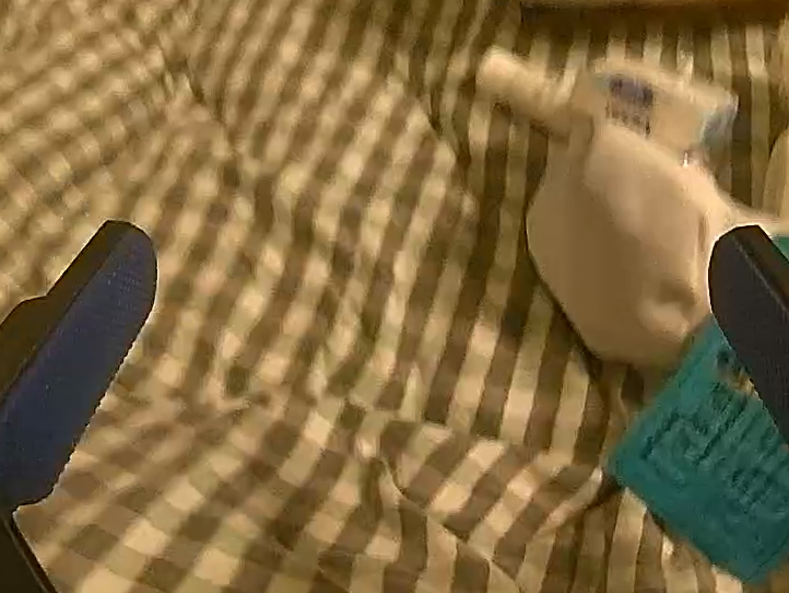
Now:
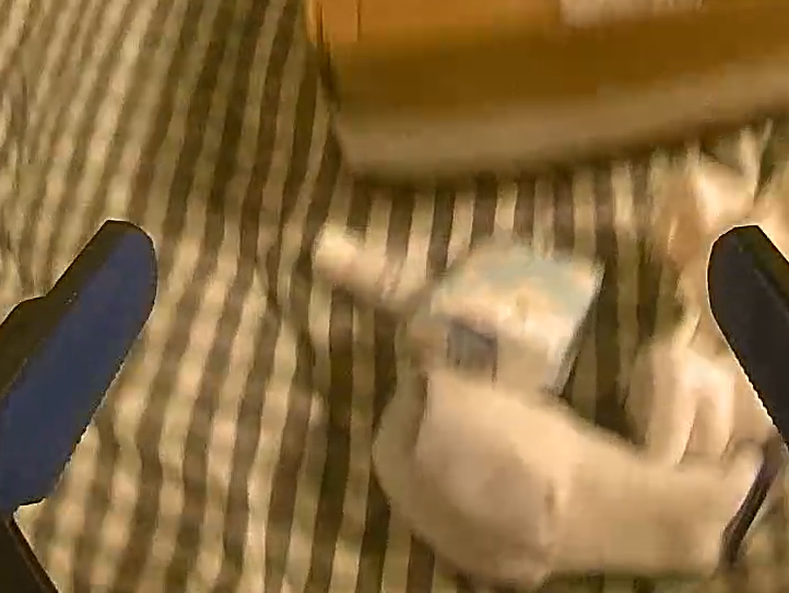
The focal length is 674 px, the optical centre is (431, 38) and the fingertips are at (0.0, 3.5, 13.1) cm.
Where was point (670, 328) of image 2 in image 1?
out of view
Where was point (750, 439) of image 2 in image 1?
out of view
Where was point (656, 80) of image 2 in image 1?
out of view
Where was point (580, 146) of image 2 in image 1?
out of view
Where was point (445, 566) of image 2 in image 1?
[581, 350]
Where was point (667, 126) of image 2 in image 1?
out of view
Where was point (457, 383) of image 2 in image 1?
[616, 129]
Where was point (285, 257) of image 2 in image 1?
[450, 81]
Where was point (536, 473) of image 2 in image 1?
[689, 205]
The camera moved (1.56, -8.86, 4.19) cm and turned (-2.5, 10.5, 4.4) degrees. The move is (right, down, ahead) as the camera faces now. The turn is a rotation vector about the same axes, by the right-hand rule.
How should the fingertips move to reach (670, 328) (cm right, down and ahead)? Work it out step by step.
In image 1: out of view, so can't triangulate
Depth by eye ≈ 23.9 cm
Right of the camera ≈ 9.5 cm
Down from the camera ≈ 11.6 cm
Offset = (right, down, depth) - fingertips = (9.5, 11.6, 23.9) - (0.0, 3.5, 13.1) = (9.5, 8.1, 10.8) cm
Is that point where the fingertips would close? no
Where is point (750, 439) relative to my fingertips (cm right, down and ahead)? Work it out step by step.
In image 1: out of view, so can't triangulate
Depth by eye ≈ 17.2 cm
Right of the camera ≈ 10.3 cm
Down from the camera ≈ 13.0 cm
Offset = (right, down, depth) - fingertips = (10.3, 13.0, 17.2) - (0.0, 3.5, 13.1) = (10.3, 9.5, 4.1) cm
Is that point where the fingertips would close? no
